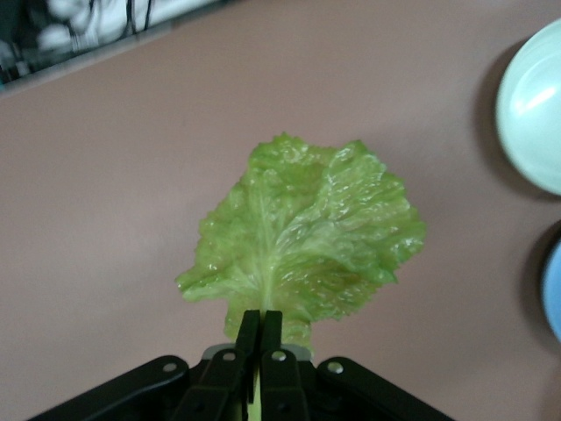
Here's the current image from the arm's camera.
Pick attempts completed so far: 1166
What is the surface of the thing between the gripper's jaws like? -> It is wrinkled and shiny, with pale veins spreading out from its base and ruffled edges.
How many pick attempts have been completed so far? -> 1166 pick attempts
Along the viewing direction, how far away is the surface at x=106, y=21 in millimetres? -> 369 millimetres
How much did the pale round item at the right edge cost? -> Can't tell from the photo
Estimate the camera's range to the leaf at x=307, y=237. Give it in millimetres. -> 177 millimetres
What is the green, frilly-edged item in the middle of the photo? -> A lettuce leaf
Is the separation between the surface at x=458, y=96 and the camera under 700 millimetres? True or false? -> true
